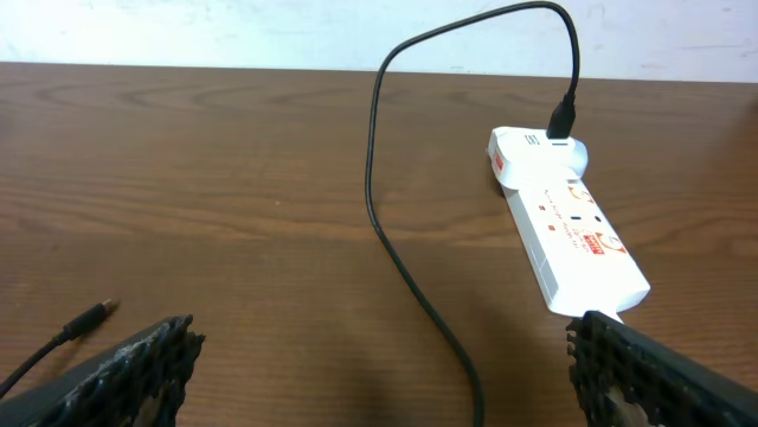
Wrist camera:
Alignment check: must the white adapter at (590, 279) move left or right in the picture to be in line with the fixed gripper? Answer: left
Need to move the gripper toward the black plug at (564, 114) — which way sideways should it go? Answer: right
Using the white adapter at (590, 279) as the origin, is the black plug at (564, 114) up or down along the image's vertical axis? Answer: up
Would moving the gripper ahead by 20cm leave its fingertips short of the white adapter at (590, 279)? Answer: no
